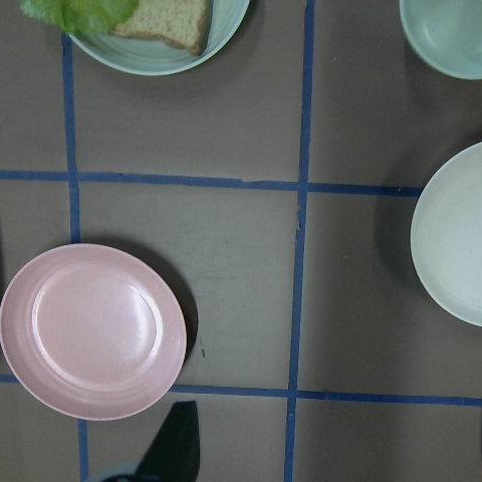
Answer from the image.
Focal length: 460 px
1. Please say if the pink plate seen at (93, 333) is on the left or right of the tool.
left
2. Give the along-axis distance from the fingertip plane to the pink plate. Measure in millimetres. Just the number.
358
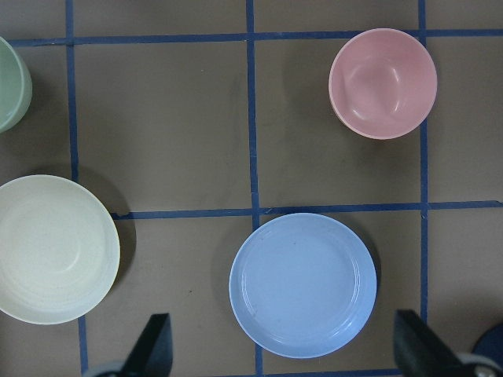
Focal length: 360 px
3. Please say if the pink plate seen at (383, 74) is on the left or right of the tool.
right
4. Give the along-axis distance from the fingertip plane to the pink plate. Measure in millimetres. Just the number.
353
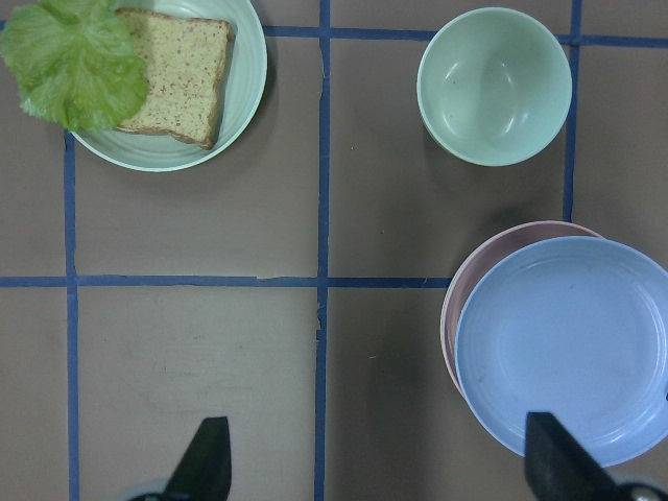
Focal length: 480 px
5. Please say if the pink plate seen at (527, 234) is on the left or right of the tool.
right
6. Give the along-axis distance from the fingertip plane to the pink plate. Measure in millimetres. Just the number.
300
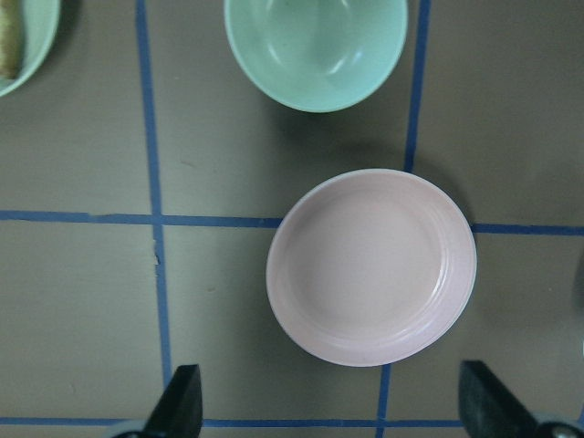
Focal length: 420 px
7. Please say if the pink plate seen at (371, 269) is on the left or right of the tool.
right
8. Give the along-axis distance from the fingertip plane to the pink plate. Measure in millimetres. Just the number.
296
